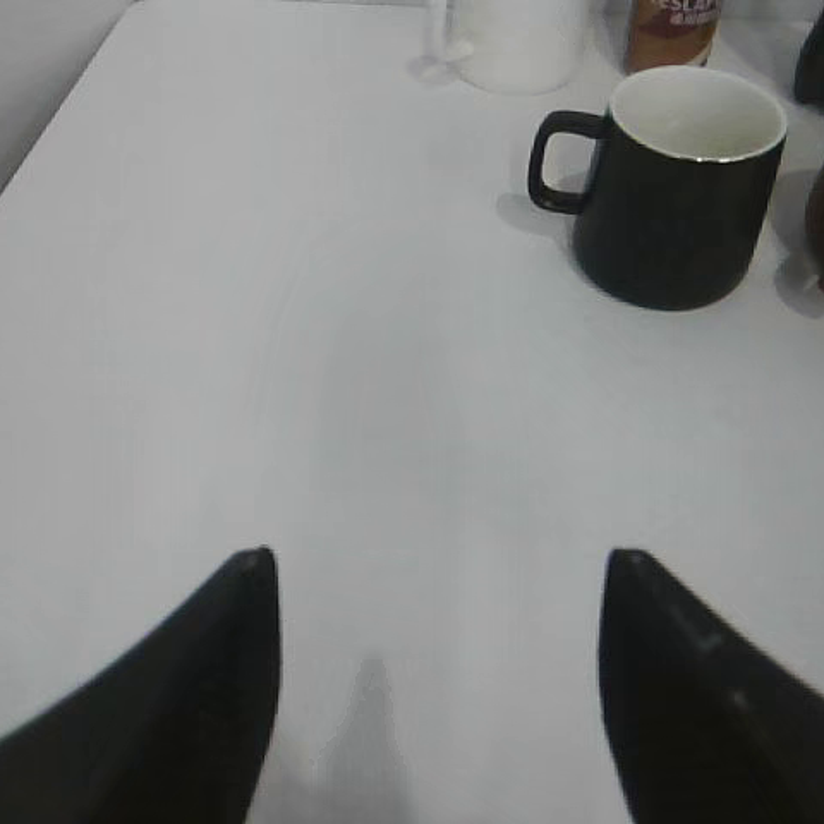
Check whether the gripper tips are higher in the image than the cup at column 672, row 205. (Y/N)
N.

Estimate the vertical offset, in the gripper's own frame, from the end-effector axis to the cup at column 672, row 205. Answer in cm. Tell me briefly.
Estimate: 1.5cm up.

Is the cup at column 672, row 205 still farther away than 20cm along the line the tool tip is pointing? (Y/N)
Y

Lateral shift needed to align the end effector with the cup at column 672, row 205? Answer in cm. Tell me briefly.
Estimate: 10.8cm right.

